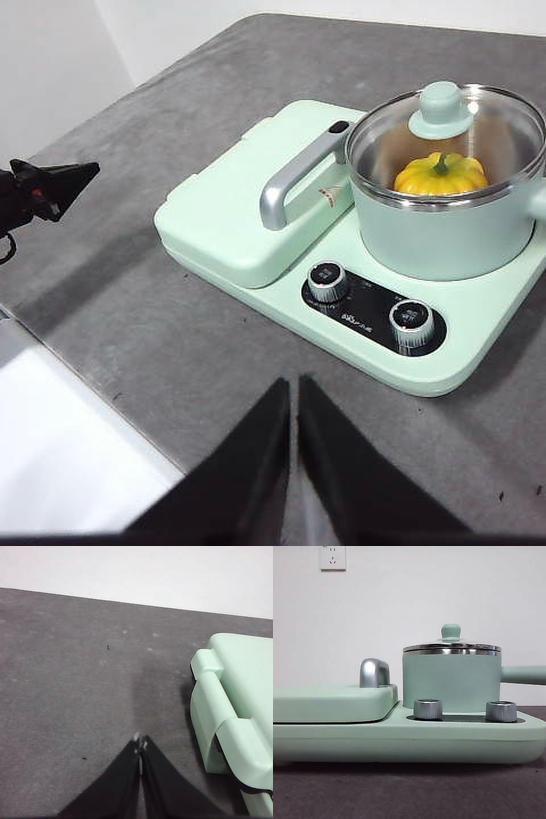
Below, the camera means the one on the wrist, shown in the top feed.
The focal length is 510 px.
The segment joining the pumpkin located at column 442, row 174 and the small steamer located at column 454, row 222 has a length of 7 centimetres.
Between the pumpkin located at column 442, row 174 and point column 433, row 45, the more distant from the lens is point column 433, row 45.
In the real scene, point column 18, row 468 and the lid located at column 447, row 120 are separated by 48 centimetres, point to point.
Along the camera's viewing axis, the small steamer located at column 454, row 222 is 38 centimetres out.
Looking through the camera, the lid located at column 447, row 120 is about 39 centimetres away.
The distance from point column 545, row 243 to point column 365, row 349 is 18 centimetres.
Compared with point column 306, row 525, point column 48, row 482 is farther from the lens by 8 centimetres.
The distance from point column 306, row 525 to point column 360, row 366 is 12 centimetres.
